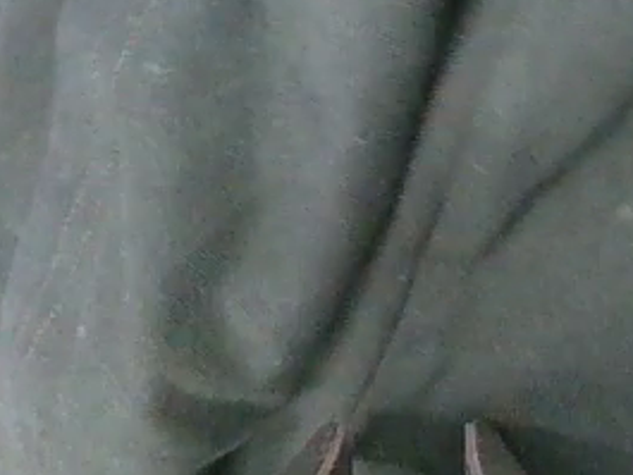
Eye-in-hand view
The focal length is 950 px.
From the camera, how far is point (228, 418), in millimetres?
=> 157 mm
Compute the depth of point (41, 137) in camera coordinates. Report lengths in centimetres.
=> 18.6 cm
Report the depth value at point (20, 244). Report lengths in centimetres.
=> 19.3 cm
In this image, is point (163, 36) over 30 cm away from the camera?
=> no
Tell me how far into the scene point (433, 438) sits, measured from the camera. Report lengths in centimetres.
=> 13.9 cm
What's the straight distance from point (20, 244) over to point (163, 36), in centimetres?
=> 6.6 cm
